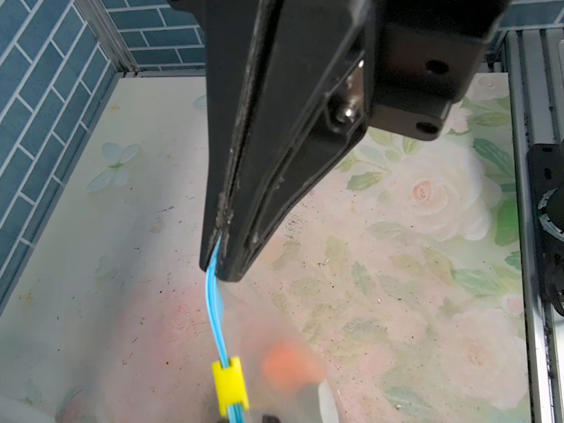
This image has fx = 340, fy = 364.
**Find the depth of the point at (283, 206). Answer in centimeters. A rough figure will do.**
It's 13 cm away.

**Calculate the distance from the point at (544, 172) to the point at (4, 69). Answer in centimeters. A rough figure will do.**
Roughly 79 cm.

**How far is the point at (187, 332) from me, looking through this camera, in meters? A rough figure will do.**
Looks like 0.43 m.

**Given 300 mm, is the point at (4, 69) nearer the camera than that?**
no

